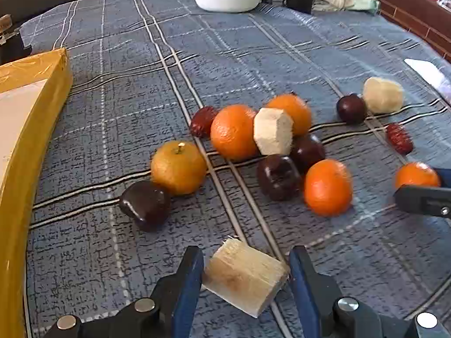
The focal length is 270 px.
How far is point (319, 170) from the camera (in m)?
0.152
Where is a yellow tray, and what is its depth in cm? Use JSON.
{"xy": [15, 195], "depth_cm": 12.2}
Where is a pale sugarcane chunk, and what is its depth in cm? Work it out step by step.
Position in the image: (243, 275)
Opposite edges: (211, 257), (276, 293)
Span in the image = √((276 - 211)² + (293 - 257)²) = 74 px
True span ≈ 3.2 cm
Distance from the camera = focal length · true span / span in the image = 270 · 3.2 / 74 = 11.7 cm
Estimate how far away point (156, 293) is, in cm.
8.4
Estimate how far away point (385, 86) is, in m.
0.224
